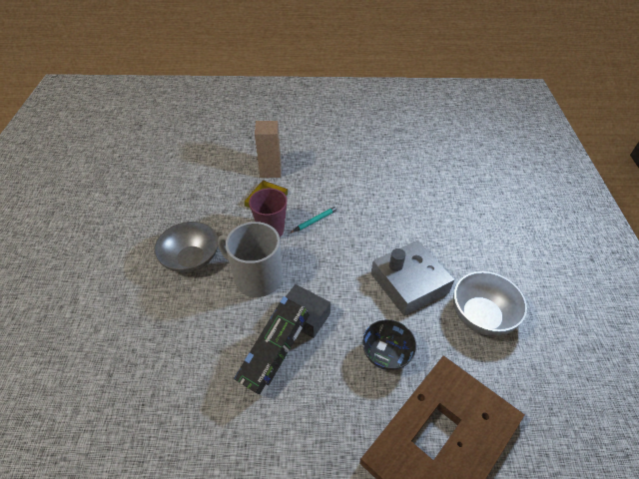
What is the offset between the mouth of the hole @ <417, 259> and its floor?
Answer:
approx. 10 mm
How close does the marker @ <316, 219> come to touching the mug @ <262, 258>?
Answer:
approx. 76 mm
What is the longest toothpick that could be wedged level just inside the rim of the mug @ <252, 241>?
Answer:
approx. 83 mm
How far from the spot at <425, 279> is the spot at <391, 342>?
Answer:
approx. 126 mm
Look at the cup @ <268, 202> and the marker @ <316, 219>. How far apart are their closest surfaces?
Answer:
approx. 15 mm
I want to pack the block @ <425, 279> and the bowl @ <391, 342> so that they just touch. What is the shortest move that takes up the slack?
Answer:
approx. 39 mm
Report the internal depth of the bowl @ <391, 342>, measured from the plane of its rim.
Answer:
approx. 35 mm
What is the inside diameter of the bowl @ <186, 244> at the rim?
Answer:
approx. 113 mm
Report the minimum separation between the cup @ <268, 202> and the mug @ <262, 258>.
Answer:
approx. 36 mm
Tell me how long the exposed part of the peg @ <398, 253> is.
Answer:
approx. 33 mm
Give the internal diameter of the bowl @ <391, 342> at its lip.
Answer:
approx. 82 mm
